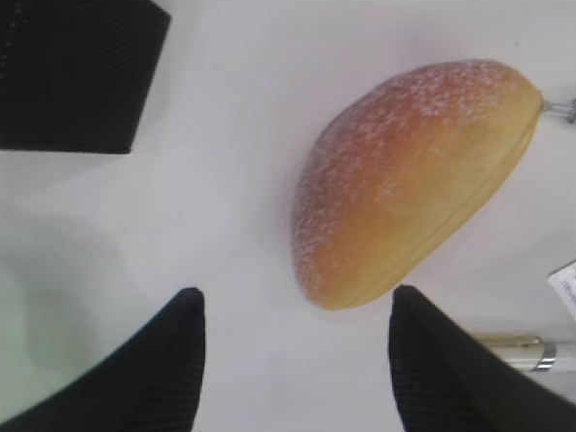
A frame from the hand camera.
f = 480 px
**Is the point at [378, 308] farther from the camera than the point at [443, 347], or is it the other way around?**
the point at [378, 308]

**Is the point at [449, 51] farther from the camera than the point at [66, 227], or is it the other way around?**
the point at [66, 227]

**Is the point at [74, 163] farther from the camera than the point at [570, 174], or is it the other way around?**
the point at [74, 163]

